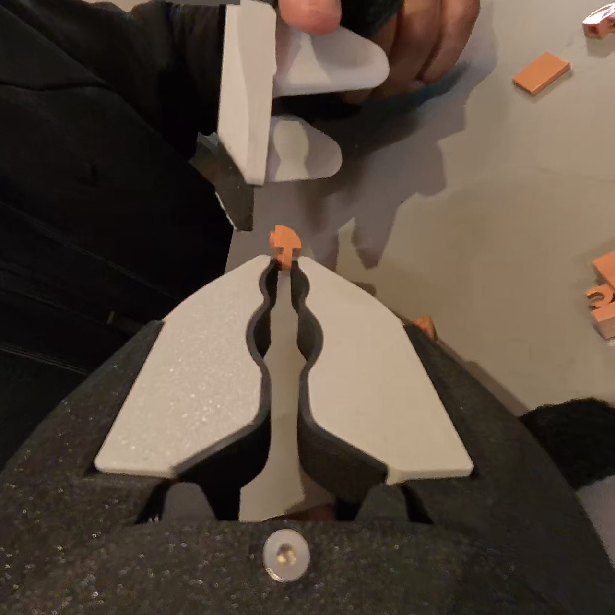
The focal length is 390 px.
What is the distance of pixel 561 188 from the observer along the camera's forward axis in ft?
0.488

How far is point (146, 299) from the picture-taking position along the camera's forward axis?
9.40 inches

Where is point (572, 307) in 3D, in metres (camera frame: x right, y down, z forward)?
(0.085, -0.001, 0.131)

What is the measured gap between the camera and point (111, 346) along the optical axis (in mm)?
216

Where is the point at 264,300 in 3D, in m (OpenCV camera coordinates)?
(-0.012, -0.002, 0.102)

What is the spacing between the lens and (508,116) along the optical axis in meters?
0.177

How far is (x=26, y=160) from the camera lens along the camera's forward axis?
0.208 meters

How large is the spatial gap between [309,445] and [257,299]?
43mm

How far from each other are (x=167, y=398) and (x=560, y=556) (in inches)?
2.63

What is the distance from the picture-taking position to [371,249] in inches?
7.87

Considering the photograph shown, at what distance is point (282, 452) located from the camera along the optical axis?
18.5cm

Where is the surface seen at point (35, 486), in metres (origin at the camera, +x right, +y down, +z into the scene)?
(-0.043, 0.028, 0.059)

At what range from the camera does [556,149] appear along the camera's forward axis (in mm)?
156

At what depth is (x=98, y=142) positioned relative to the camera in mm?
245
